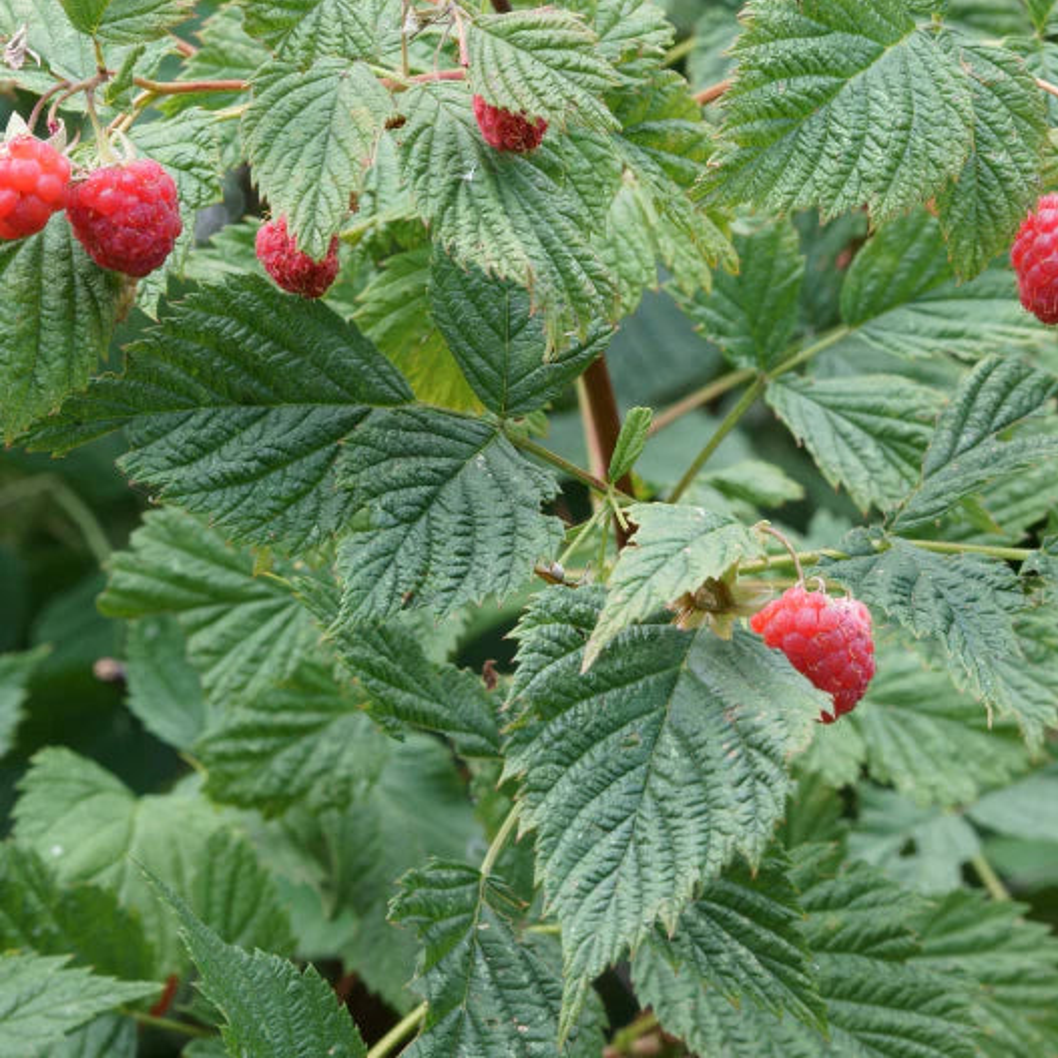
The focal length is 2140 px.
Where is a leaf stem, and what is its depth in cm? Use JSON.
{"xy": [719, 436], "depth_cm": 38.0}
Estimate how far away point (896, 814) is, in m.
0.51
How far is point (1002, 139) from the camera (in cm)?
32.4
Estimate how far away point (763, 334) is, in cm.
40.6
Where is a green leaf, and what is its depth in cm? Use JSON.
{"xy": [643, 769], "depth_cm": 30.4}
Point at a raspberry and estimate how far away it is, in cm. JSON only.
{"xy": [822, 643], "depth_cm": 31.0}
